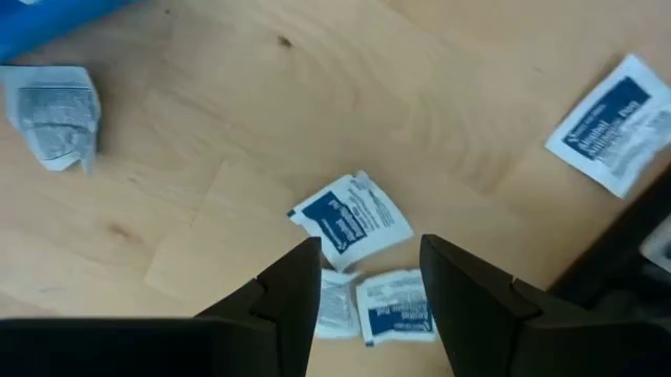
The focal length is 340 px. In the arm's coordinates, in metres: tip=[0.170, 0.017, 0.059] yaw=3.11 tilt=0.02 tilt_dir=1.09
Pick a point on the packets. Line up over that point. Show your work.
Packets: at (348, 219)
Spot straight below the gripper: (359, 182)
Offset right in the image ≈ -0.005 m
Offset up in the image ≈ -0.020 m
Image right, in the arm's axes = (cos(yaw), sin(yaw)) = (cos(3.11), sin(3.11)) = (-1.000, 0.032)
Image up, in the arm's axes = (-sin(yaw), cos(yaw)) = (-0.032, -1.000)
Move = offset right · image right + offset up · image up = -0.005 · (-1.000, 0.032) + (-0.020) · (-0.032, -1.000) = (0.006, 0.020) m
Goal = tip + move = (0.170, 0.017) + (0.006, 0.020) = (0.176, 0.037) m
Length of the move = √(0.006² + 0.020²) = 0.021 m
Already lined up (within 0.02 m)? 0.021 ≥ 0.02, so no
